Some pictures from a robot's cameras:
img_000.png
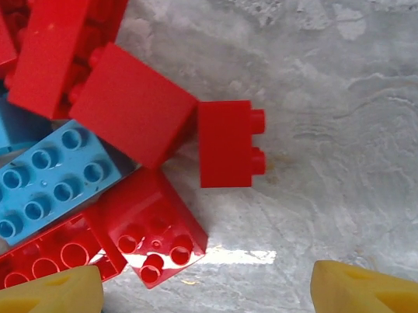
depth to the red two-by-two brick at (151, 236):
5.1 in
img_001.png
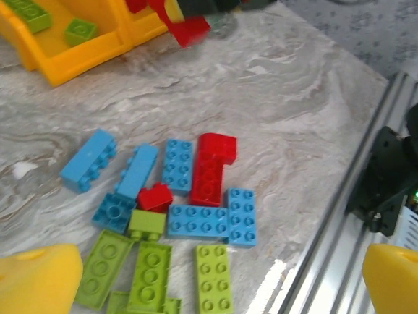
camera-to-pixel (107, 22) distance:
14.7 in
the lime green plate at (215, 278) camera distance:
10.7 in
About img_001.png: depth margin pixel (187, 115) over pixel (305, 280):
2.6 in
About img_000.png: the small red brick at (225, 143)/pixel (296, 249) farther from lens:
pixel (296, 249)
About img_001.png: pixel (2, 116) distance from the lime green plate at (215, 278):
11.4 in
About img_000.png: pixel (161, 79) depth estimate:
4.3 in
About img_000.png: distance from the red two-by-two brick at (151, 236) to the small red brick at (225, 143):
2.1 in
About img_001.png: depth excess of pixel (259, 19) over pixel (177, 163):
8.9 in
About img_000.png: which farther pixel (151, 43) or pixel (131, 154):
pixel (151, 43)
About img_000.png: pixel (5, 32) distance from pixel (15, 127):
1.4 in
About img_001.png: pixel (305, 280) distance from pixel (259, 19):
18.6 in
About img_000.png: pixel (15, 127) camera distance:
4.7 in
